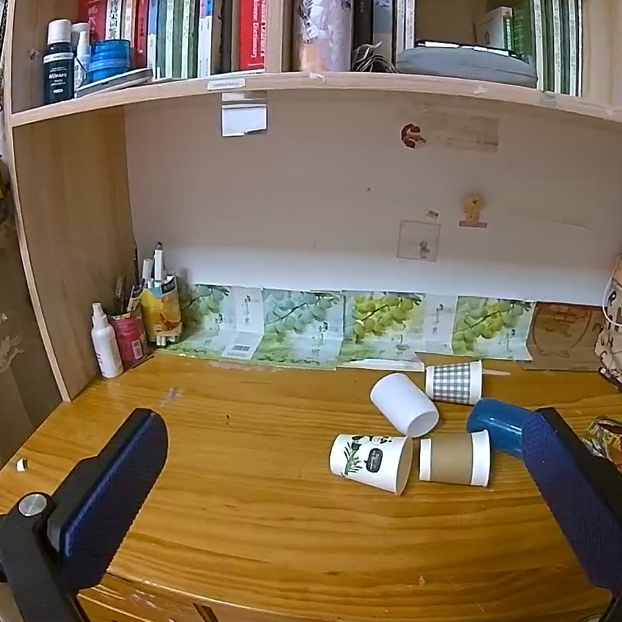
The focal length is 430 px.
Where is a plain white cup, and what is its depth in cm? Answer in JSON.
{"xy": [403, 403], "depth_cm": 55.5}
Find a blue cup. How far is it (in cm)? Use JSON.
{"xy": [499, 426], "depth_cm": 50.8}
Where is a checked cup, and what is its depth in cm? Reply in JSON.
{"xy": [454, 381], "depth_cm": 60.0}
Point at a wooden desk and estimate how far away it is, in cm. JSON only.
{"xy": [229, 513], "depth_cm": 42.7}
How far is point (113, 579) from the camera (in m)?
0.34
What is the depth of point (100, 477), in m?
0.08
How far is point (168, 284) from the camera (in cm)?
72.7
